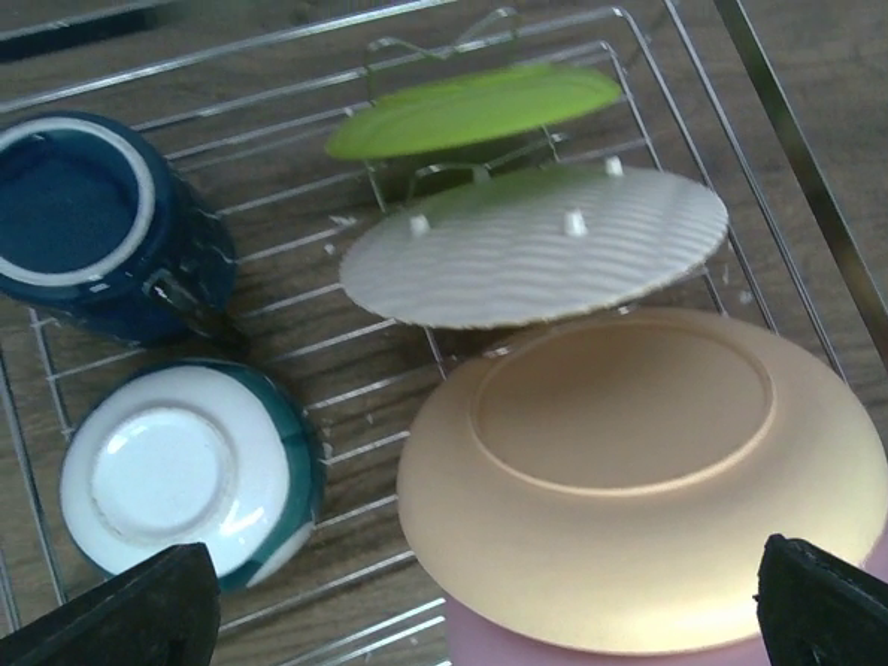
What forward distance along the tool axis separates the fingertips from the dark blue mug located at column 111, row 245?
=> Approx. 15.7 centimeters
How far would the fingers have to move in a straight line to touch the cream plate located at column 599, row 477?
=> Approx. 11.5 centimeters
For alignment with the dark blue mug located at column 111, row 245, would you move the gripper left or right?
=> Left
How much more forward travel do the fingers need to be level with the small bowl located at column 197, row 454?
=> Approx. 13.1 centimeters
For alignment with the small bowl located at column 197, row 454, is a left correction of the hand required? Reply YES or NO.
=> YES
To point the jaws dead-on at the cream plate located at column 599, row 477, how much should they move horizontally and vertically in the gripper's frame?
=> Right by 3.9 centimeters / down by 5.0 centimeters
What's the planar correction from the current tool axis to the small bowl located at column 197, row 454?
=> Left by 11.9 centimeters / down by 6.4 centimeters
